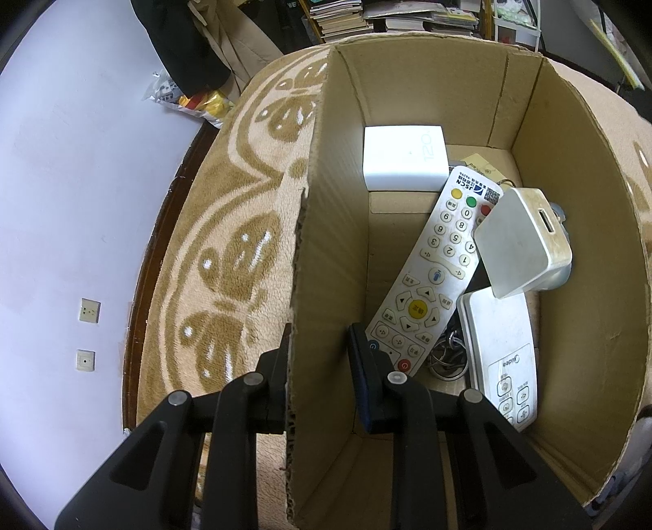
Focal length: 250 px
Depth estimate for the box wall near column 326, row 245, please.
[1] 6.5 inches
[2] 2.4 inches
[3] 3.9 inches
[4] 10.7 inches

3

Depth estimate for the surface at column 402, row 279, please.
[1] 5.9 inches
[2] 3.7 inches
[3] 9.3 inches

1

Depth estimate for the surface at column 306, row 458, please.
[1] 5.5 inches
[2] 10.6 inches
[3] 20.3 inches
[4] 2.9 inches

4

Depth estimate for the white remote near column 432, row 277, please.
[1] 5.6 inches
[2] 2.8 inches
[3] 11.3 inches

1

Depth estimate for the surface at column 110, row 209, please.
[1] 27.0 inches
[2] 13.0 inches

1

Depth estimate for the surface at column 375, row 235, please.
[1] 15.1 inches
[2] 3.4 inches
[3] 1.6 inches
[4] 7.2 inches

4

